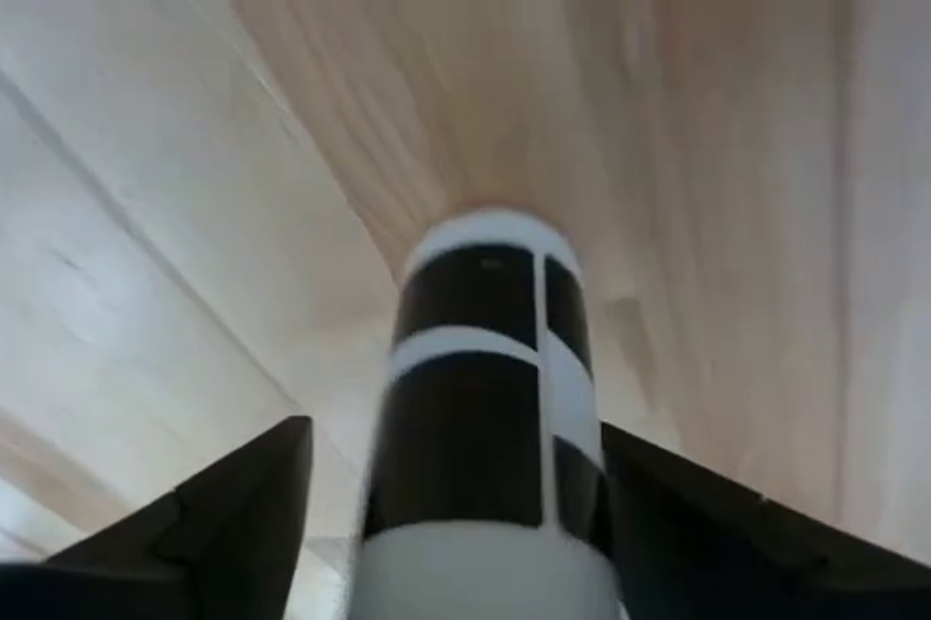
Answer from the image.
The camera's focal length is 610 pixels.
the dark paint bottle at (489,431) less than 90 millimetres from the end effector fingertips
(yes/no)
yes
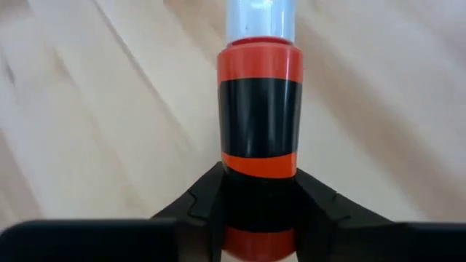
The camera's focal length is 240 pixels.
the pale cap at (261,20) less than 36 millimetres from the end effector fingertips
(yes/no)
no
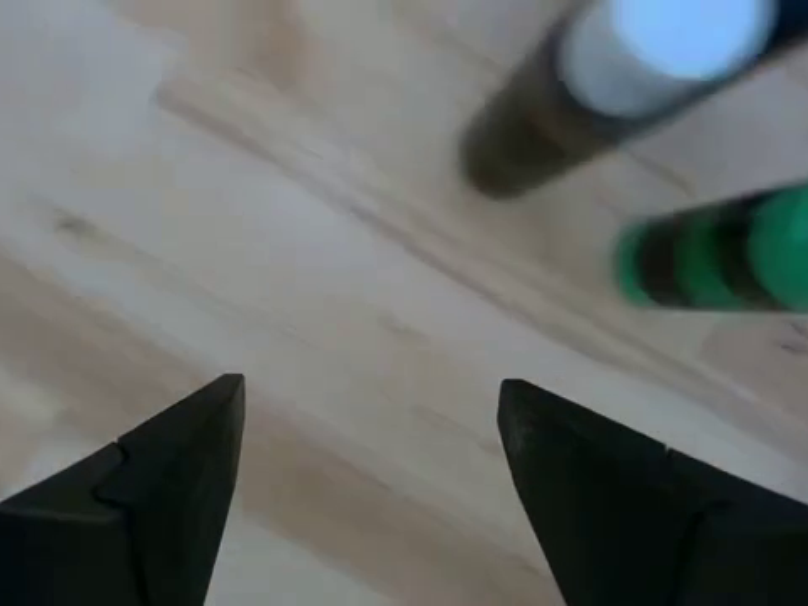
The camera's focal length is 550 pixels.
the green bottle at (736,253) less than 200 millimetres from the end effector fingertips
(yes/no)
yes
